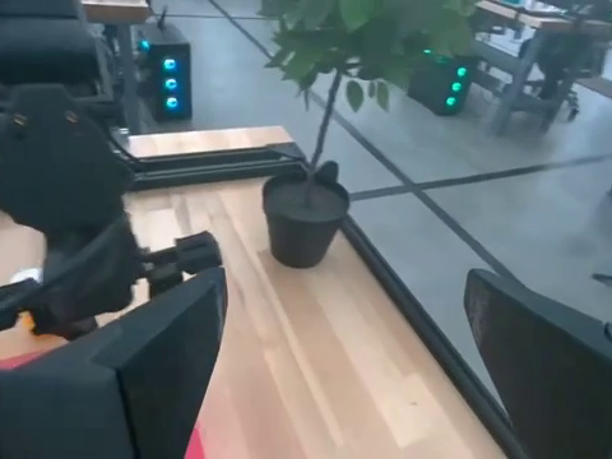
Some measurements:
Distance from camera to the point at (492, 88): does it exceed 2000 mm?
Yes
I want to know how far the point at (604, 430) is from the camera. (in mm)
64 mm
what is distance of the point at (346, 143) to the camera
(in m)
2.896 m
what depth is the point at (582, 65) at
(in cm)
327.1 cm
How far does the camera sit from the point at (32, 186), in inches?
8.9 in
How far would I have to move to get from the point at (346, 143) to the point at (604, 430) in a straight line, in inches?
114.7 in
